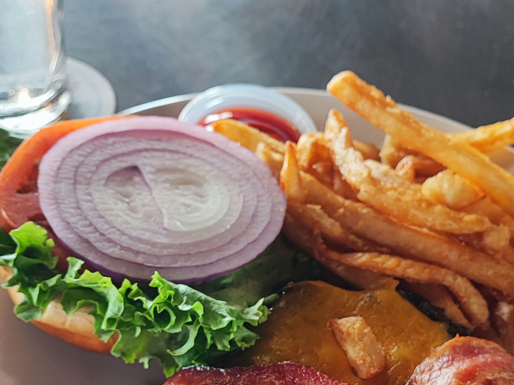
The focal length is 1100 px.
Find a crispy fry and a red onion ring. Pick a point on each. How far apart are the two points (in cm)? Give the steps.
Crispy fry: pixel (449, 260), depth ≈ 41.5 cm
Red onion ring: pixel (159, 200), depth ≈ 42.6 cm
Gap in the image plane ≈ 11.4 cm
Depth gap = 42.6 − 41.5 = 1.1 cm
Distance = √(gap in the image plane² + depth gap²) = √(11.4² + 1.1²) = 11.5 cm
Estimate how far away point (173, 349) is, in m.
0.402
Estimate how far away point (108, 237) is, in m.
0.408
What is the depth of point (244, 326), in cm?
40.5
